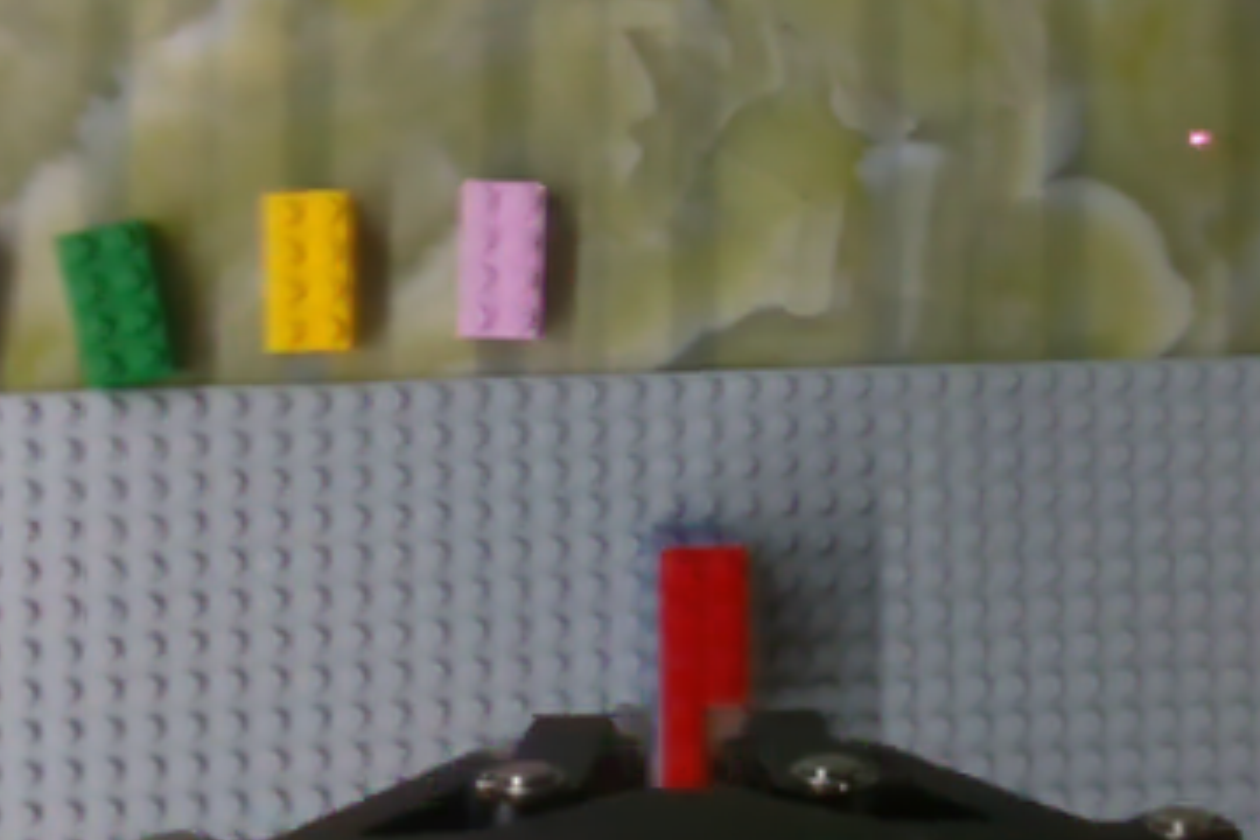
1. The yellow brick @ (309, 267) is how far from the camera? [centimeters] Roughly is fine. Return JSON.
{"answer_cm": 31}
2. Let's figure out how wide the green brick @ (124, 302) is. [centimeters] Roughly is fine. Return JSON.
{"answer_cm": 2}
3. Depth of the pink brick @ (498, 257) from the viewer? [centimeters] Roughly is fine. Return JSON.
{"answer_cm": 32}
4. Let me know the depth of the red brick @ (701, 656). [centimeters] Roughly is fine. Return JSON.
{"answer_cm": 29}
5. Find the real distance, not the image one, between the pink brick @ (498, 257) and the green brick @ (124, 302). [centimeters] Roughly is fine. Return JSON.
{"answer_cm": 7}
